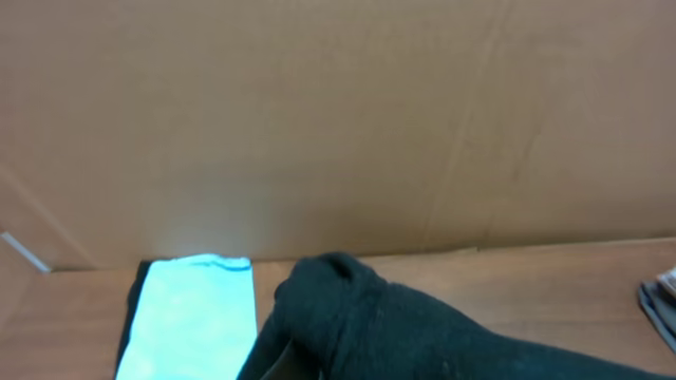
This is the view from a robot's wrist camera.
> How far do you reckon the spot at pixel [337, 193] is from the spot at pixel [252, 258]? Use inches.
9.9 inches
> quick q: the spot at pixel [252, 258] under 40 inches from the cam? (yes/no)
yes
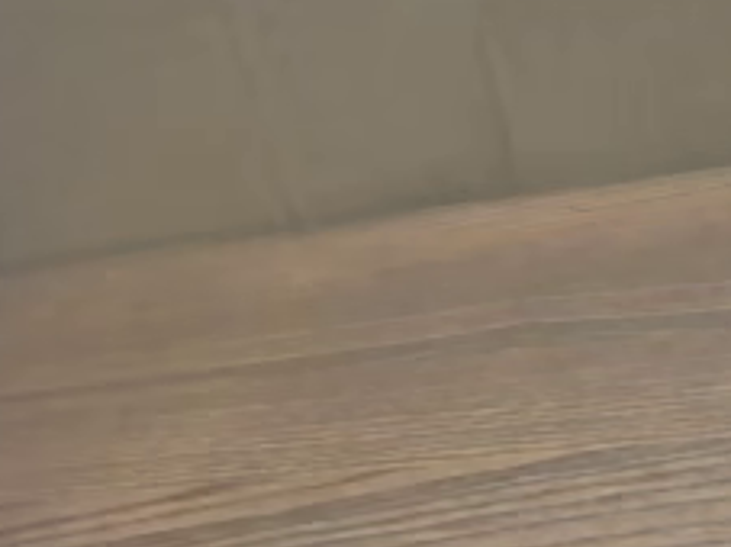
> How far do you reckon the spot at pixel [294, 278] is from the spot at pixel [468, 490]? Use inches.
9.6 inches
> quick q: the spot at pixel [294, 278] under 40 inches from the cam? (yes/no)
yes
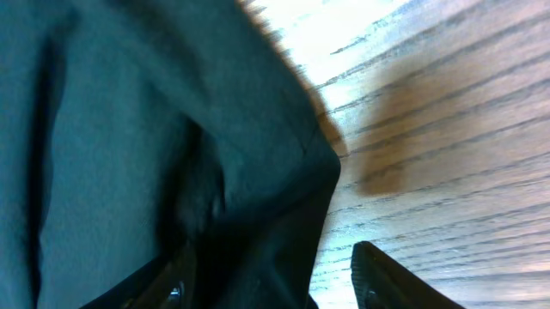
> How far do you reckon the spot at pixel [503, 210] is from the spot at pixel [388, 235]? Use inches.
1.7 inches
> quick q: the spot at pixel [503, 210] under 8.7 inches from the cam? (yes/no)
yes
